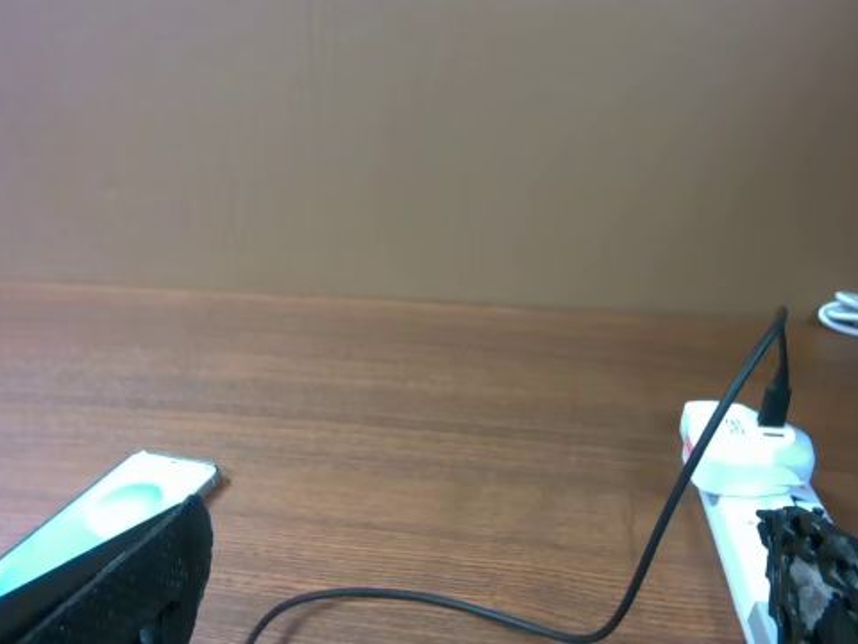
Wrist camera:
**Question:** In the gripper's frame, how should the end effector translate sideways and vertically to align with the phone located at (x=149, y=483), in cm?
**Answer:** Left by 21.6 centimetres and down by 17.2 centimetres

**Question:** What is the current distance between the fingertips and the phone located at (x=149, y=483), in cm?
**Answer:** Around 34.8 centimetres

